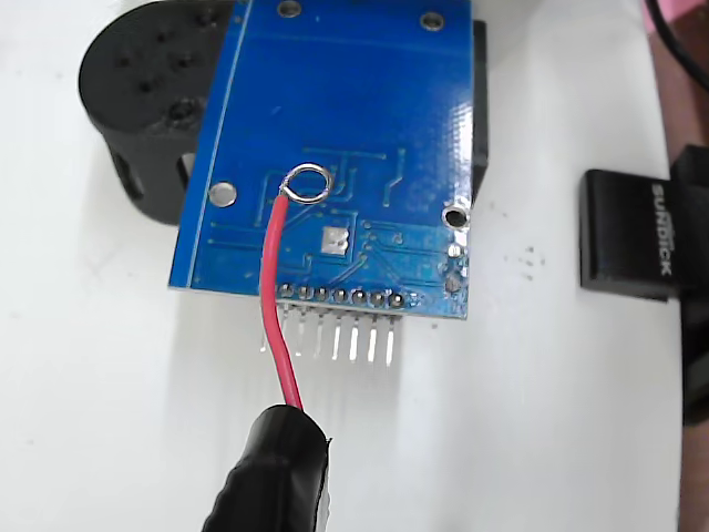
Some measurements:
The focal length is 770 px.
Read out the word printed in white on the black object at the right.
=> SUNDICK
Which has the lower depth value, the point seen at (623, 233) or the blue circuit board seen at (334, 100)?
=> The blue circuit board
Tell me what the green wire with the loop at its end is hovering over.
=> The wire is red, not green; its loop is over the blue circuit board.
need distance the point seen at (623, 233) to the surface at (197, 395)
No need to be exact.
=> 18 centimeters
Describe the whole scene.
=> A blue circuit board with a row of metal pins rests on a black object on a white surface. A tool with a wire loop at its tip reaches in from the bottom over the board. More black items, one with white lettering, sit at the right edge.
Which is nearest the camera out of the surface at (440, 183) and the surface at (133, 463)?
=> The surface at (440, 183)
